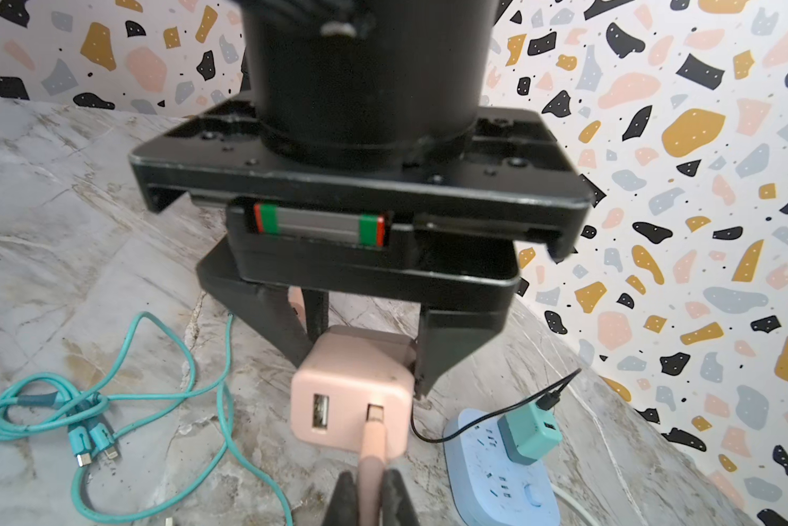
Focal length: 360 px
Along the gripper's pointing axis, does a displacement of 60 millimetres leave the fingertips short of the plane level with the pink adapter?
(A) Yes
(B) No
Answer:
B
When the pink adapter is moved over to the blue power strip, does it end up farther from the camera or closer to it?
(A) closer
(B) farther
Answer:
B
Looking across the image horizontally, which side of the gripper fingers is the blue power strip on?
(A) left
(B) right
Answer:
B
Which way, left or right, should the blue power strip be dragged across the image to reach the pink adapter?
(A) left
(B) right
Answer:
A
